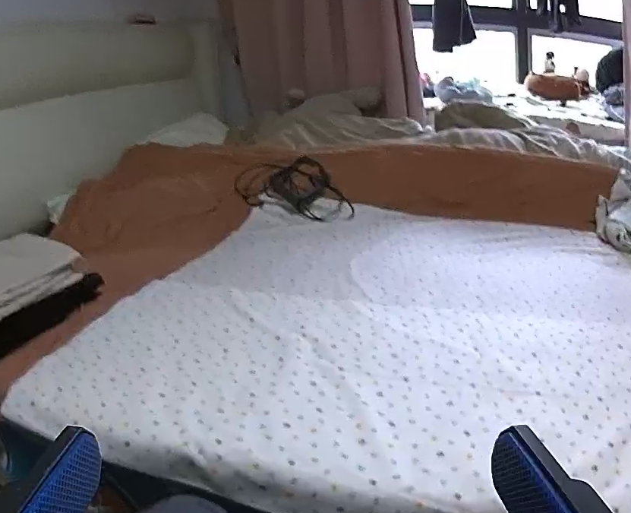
Operator: I'd like the distance from the camera to the spot at (x=118, y=125).
Robot: The distance from the camera to the spot at (x=118, y=125) comes out to 141.4 cm.
Operator: Please identify which of the spot at (x=124, y=397) and the spot at (x=532, y=333) is nearest the camera.
Robot: Of the spot at (x=532, y=333) and the spot at (x=124, y=397), the one nearer the lens is the spot at (x=124, y=397).
Operator: How far does the camera sit from the spot at (x=591, y=182)?
Robot: The camera sees the spot at (x=591, y=182) at a depth of 102.4 cm.
Operator: depth from camera for the spot at (x=549, y=181)
Robot: The spot at (x=549, y=181) sits 104.7 cm from the camera.
Operator: Is it more than 230 cm from the camera to the spot at (x=339, y=19)?
Robot: No.
